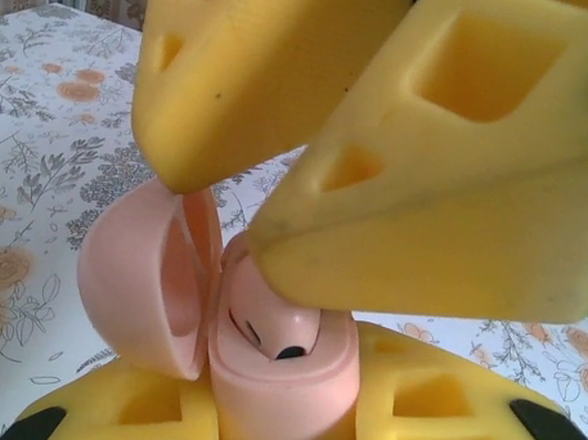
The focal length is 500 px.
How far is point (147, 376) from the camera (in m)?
0.070
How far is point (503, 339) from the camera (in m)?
0.349
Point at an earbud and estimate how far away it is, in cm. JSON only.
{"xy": [279, 327], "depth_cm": 6.2}
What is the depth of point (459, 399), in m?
0.065
